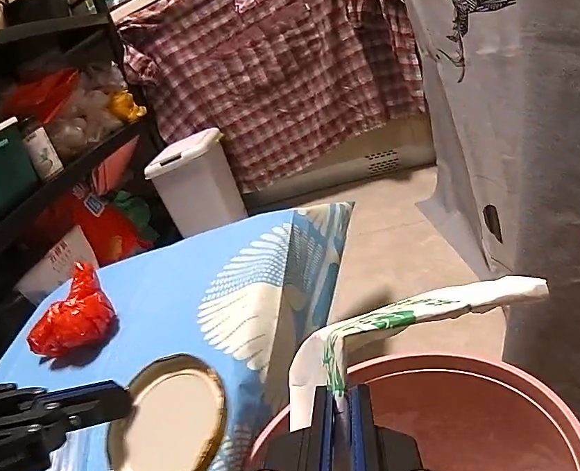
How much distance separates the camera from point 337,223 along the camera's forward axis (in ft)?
2.12

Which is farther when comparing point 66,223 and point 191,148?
point 191,148

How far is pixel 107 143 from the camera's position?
1025mm

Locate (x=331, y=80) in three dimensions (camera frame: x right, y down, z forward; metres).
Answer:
(0.109, -0.447, 1.162)

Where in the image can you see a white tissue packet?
(413,318)

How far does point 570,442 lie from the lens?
20.8cm

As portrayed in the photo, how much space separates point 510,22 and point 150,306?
0.48m

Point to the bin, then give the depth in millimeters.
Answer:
(487, 397), 290 millimeters

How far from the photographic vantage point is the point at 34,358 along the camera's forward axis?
1.605 ft

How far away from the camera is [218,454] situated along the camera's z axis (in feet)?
0.56

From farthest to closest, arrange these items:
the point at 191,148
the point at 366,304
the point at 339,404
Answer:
1. the point at 191,148
2. the point at 366,304
3. the point at 339,404

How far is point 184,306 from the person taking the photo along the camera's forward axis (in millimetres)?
454

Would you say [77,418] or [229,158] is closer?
[77,418]

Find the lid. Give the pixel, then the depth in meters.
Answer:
(166, 429), 0.187 meters

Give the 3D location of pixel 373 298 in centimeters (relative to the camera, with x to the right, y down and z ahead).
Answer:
(17.1, 12.8, 85.6)

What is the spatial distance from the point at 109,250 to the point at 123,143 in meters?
0.31

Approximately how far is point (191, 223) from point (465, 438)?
1.00 metres

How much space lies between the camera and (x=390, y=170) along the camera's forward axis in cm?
135.0

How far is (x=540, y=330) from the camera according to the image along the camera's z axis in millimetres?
289

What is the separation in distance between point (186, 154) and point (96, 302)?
27.34 inches
